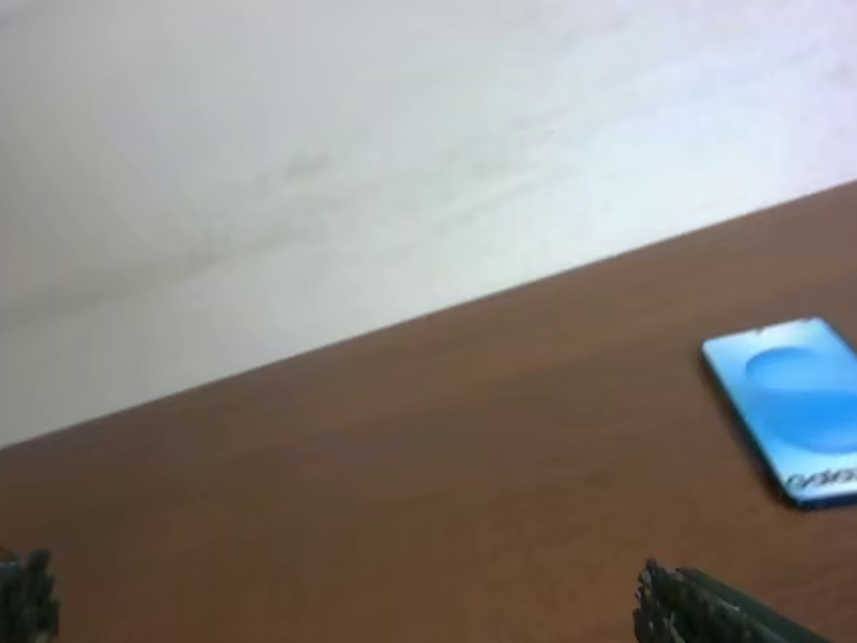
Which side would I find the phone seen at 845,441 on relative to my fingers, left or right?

Right.

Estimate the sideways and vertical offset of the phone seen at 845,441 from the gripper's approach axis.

Right: 9.9in / down: 4.4in.

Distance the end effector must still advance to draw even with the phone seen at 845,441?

About 8.4in.

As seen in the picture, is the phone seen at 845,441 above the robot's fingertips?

Yes.

